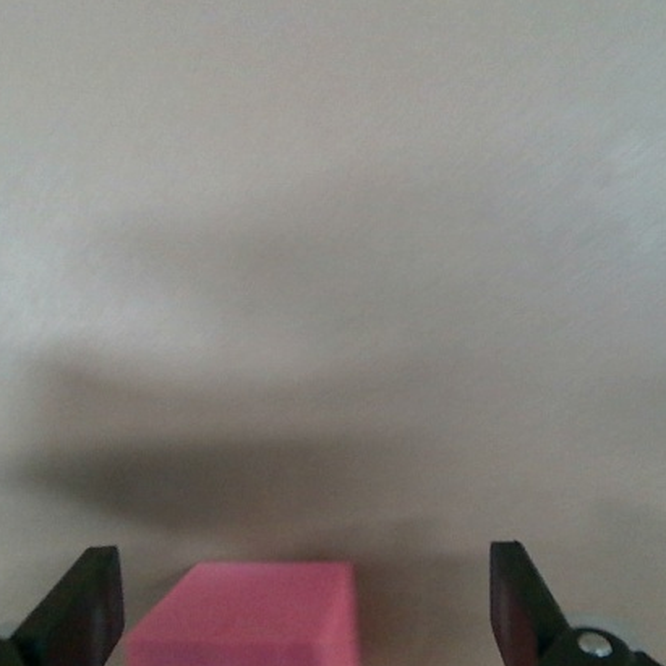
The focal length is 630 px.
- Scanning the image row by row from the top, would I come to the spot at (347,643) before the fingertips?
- No.
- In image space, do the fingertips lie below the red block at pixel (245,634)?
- No.
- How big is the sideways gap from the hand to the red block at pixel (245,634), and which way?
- 16 mm to the left, roughly.
